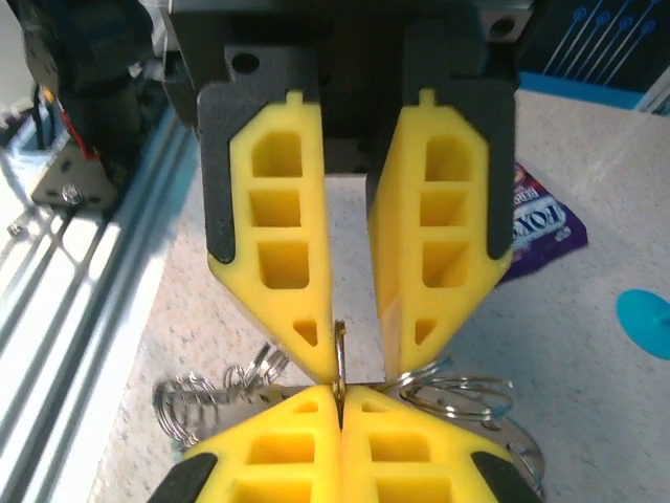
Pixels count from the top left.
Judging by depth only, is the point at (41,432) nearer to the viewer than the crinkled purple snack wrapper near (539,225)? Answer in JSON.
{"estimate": true}
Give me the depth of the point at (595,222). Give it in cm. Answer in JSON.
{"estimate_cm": 46.4}
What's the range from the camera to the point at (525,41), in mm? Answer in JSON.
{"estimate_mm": 112}
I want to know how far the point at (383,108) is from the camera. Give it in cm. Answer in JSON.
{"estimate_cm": 11.3}
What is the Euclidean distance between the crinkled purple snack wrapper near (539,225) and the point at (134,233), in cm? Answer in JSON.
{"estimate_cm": 38.2}
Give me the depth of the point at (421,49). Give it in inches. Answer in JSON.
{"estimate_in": 3.6}
